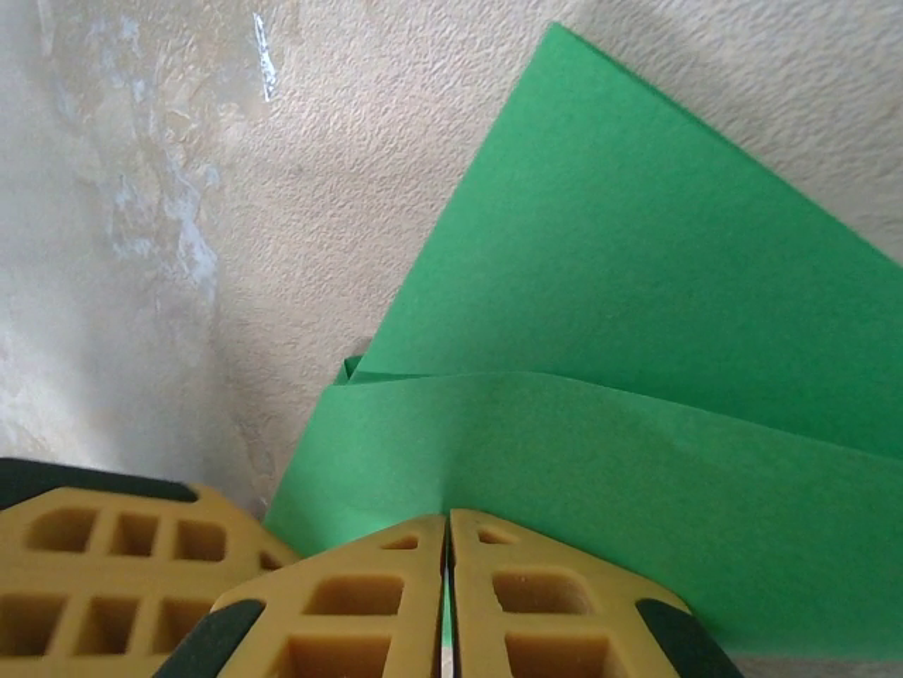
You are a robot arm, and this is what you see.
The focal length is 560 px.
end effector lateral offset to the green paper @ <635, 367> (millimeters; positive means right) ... 21
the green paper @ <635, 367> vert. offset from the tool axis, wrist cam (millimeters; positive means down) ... -41
